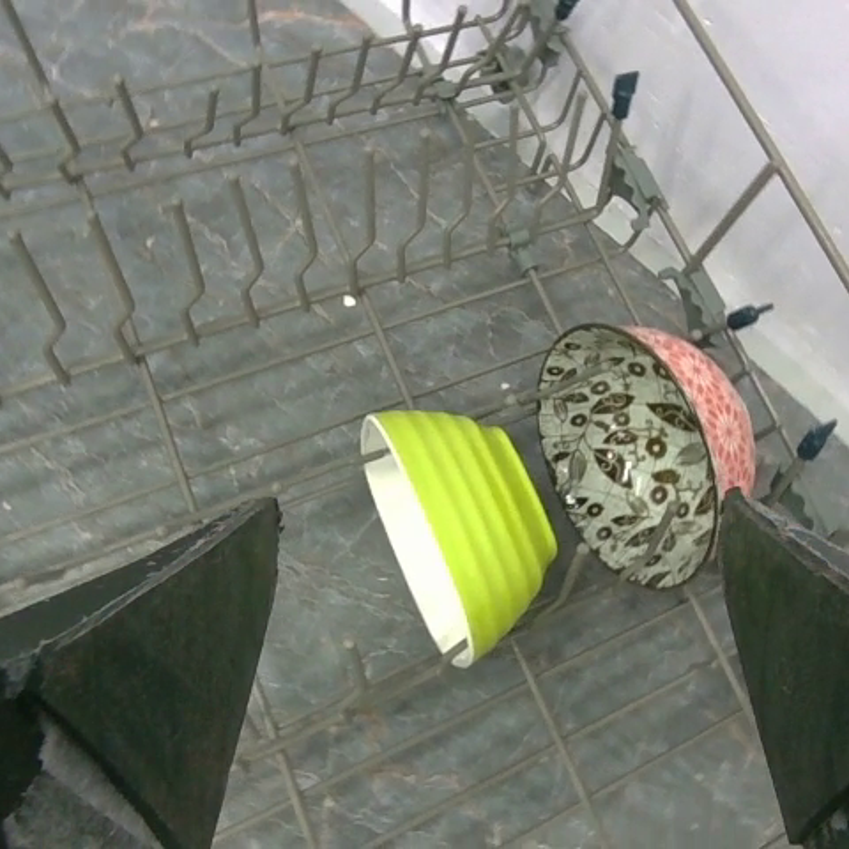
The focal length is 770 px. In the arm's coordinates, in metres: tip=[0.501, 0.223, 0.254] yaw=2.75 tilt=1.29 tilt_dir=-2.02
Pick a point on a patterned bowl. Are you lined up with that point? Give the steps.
Patterned bowl: pixel (648, 432)
Going straight down, the gripper lands at: (403, 649)
Error right in the image ~ 0.108 m
Error up in the image ~ 0.098 m
Image right, in the arm's axes = (cos(yaw), sin(yaw)) = (cos(2.75), sin(2.75)) = (-0.924, 0.382)
Image up, in the arm's axes = (-sin(yaw), cos(yaw)) = (-0.382, -0.924)
Move = error right * image right + error up * image up = 0.108 * (-0.924, 0.382) + 0.098 * (-0.382, -0.924) = (-0.137, -0.049) m
Target = tip + move = (0.501, 0.223) + (-0.137, -0.049) = (0.364, 0.174) m
Distance to move = sqrt((-0.137)**2 + (-0.049)**2) = 0.145 m
Lined up (within 0.02 m)? 0.145 >= 0.02, so no
